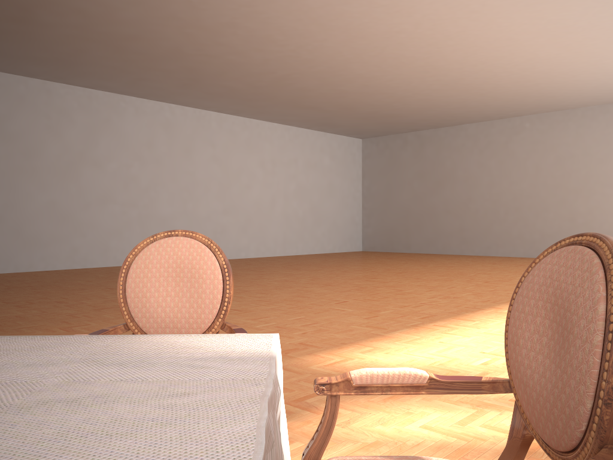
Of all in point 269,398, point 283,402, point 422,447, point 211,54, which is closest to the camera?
point 269,398

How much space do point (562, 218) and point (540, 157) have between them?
1798 mm

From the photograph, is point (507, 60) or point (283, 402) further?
point (507, 60)

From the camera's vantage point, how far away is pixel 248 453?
625mm

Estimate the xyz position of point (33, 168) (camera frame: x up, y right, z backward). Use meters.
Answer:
(1.42, -5.66, -11.00)

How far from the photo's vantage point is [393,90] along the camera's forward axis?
39.8 feet

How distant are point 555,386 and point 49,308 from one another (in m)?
6.24

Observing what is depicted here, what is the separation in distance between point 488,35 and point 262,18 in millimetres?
3667

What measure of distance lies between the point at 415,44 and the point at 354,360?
6904mm

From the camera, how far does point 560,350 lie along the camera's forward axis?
0.90m

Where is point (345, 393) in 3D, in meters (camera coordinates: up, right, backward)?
(-0.34, 0.09, -1.16)

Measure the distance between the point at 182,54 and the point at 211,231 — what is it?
5732mm

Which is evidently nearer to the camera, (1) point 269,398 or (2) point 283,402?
(1) point 269,398

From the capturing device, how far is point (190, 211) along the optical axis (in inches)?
543

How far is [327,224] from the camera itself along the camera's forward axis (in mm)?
17670

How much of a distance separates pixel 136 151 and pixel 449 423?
11.6 m

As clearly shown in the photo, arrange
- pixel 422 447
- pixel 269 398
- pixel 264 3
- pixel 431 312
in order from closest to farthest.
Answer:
pixel 269 398 < pixel 422 447 < pixel 431 312 < pixel 264 3

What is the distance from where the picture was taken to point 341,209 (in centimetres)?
1820

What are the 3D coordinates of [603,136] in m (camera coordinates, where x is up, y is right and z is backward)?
(2.57, 7.61, -13.61)

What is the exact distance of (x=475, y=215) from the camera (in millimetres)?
16058

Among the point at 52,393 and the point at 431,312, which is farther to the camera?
the point at 431,312

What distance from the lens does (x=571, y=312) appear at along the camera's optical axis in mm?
873

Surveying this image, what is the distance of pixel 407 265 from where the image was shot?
1242 centimetres
